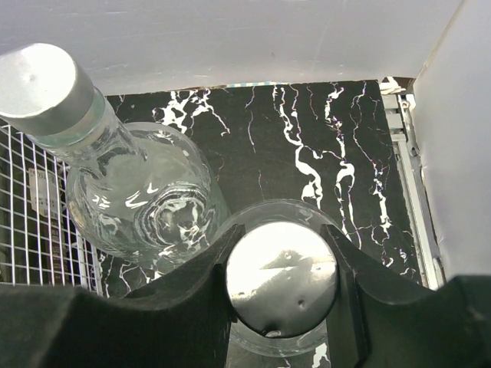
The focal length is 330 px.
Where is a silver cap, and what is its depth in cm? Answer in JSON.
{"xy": [37, 87], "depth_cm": 11.6}
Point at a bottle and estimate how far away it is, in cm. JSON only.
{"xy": [147, 208], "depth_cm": 19.4}
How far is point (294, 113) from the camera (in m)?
0.40
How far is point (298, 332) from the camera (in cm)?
9.4
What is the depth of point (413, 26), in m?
0.35
